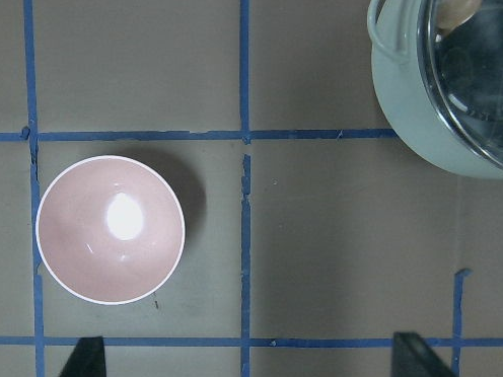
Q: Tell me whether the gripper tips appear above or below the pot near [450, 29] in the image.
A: Below
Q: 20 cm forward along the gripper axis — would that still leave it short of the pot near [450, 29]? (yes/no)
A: Yes
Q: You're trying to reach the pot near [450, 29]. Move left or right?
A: Right
